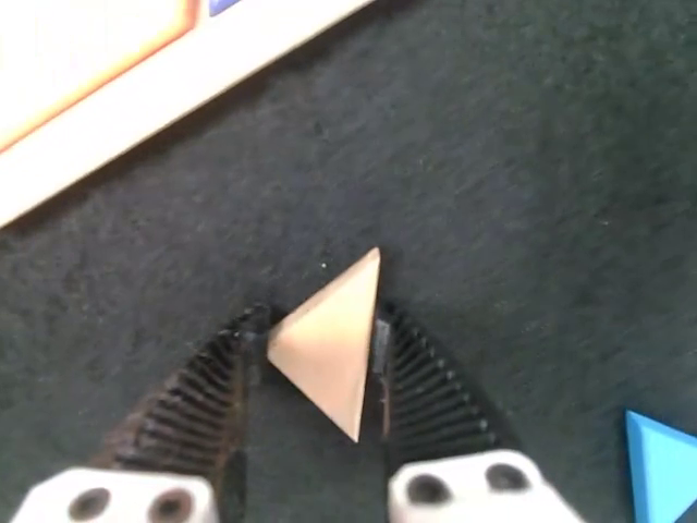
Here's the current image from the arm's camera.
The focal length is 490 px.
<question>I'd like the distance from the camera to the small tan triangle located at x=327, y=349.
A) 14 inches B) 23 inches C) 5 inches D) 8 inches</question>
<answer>C) 5 inches</answer>
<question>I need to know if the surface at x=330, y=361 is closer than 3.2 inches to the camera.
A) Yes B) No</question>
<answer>B) No</answer>
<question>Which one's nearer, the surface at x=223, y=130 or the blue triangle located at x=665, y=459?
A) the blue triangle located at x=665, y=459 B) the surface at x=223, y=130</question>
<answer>B) the surface at x=223, y=130</answer>
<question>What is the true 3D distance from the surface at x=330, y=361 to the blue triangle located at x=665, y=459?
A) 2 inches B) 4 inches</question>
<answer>B) 4 inches</answer>
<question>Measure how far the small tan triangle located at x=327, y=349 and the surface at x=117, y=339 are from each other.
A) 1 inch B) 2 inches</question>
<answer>B) 2 inches</answer>
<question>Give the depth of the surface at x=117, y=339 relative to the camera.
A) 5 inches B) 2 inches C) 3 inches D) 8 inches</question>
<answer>A) 5 inches</answer>
